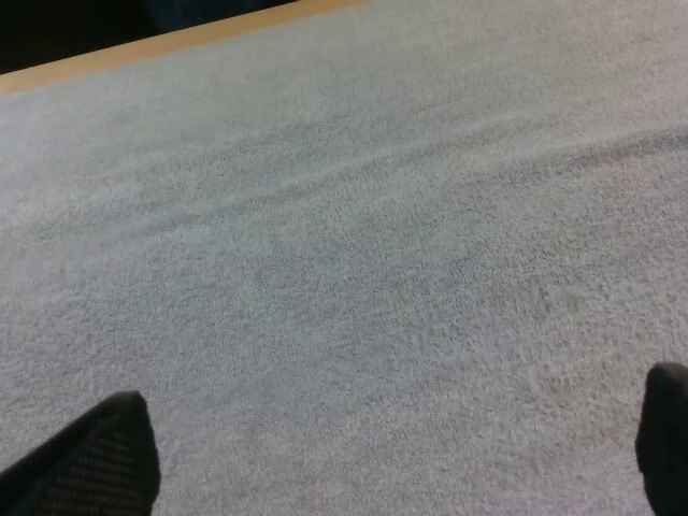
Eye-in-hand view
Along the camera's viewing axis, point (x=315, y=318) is 0.395 m out.
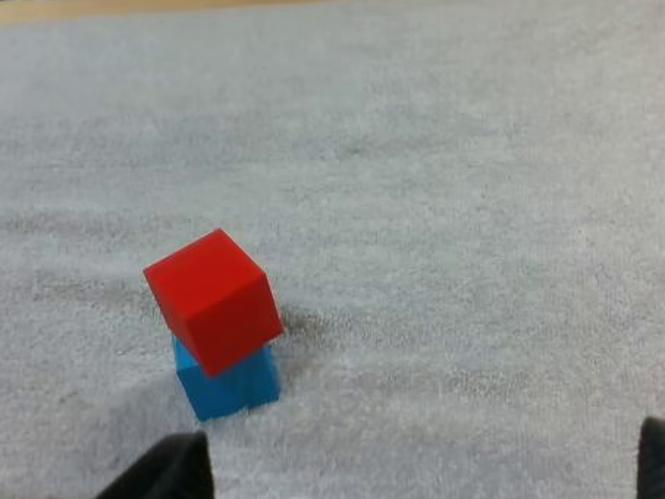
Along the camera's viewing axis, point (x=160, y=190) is 0.548 m out.
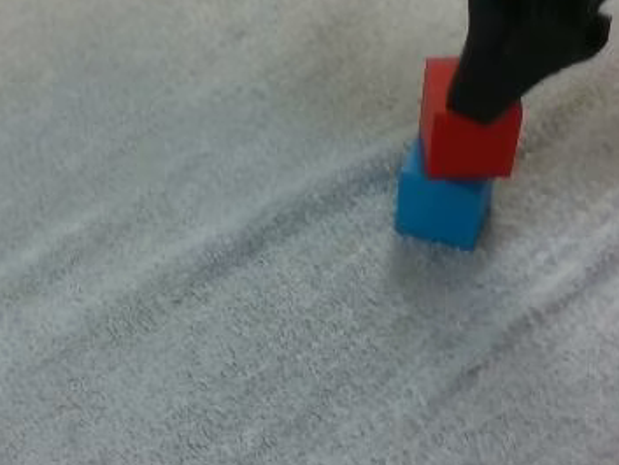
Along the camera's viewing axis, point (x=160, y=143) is 0.563 m out.
